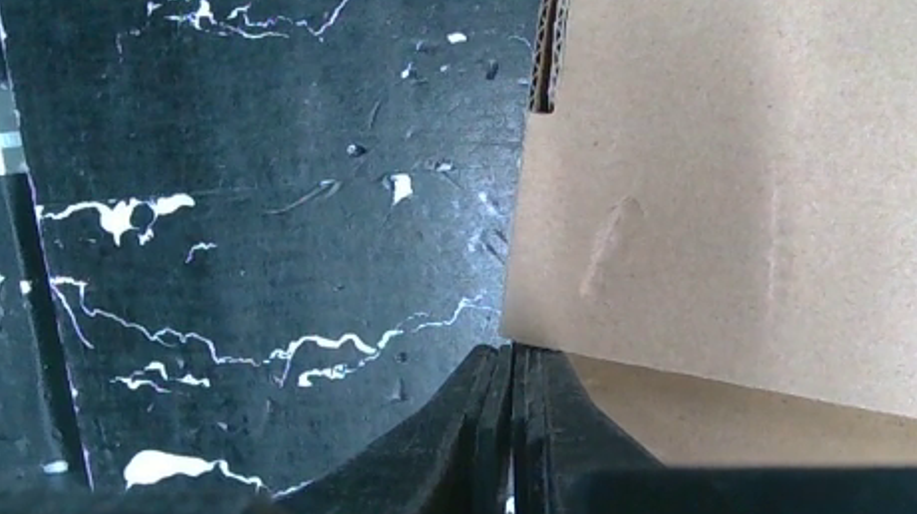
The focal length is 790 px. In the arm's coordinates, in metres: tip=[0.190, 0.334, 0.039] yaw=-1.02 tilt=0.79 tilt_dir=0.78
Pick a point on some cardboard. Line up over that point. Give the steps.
Cardboard: pixel (862, 152)
Spot straight below the gripper: (538, 333)
Gap right in the picture ≈ 0.059 m
Gap up in the picture ≈ 0.039 m
Picture right, in the arm's axes = (cos(yaw), sin(yaw)) = (cos(-1.02), sin(-1.02)) = (0.523, -0.852)
Picture up, in the arm's axes = (-sin(yaw), cos(yaw)) = (0.852, 0.523)
Move = gap right × picture right + gap up × picture up = 0.059 × (0.523, -0.852) + 0.039 × (0.852, 0.523) = (0.064, -0.030) m
Target = tip + move = (0.190, 0.334) + (0.064, -0.030) = (0.254, 0.304) m
Distance to move = √(0.064² + (-0.030)²) = 0.071 m
Already lined up (within 0.02 m)? 0.071 ≥ 0.02, so no
